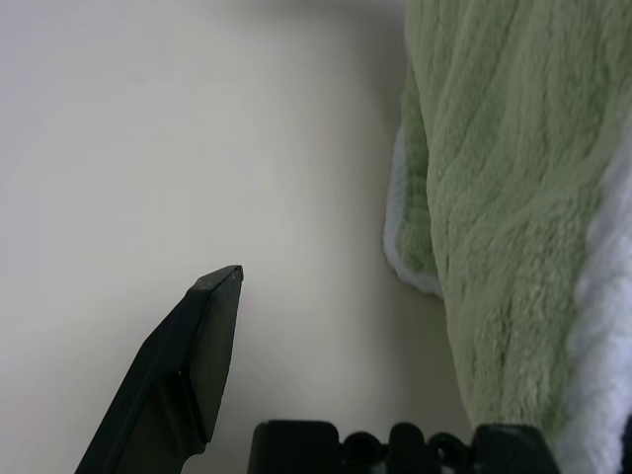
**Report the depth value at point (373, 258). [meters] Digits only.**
0.199

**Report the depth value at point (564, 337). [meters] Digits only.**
0.071

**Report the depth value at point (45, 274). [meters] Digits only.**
0.185

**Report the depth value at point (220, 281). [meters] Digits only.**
0.105

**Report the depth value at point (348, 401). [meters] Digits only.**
0.165

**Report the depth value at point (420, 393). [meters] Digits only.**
0.169

